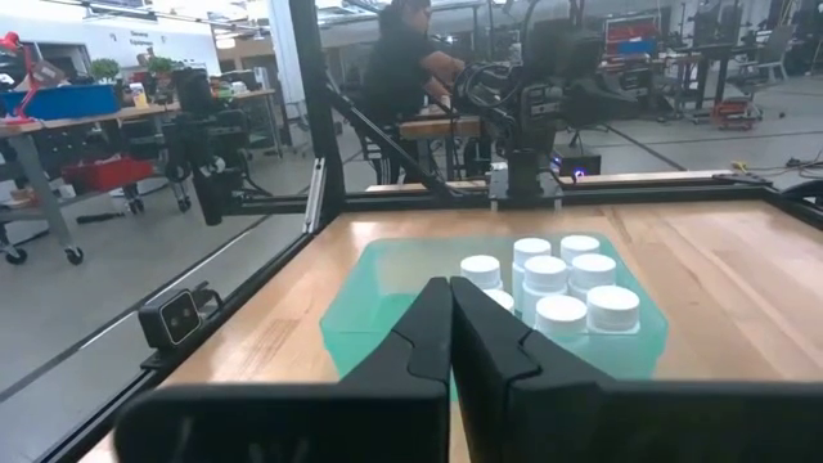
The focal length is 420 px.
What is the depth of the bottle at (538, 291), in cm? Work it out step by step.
Real size ≈ 3.5 cm
Edge pixels: (523, 290), (564, 293)
Size in the image = sqrt((564 - 523)^2 + (293 - 290)^2) = 41 px
Distance from the camera = focal length * real size / size in the image = 420 * 3.5 / 41 = 35.9 cm
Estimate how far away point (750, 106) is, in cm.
443.0
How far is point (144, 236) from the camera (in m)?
3.334
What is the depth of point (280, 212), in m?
0.837
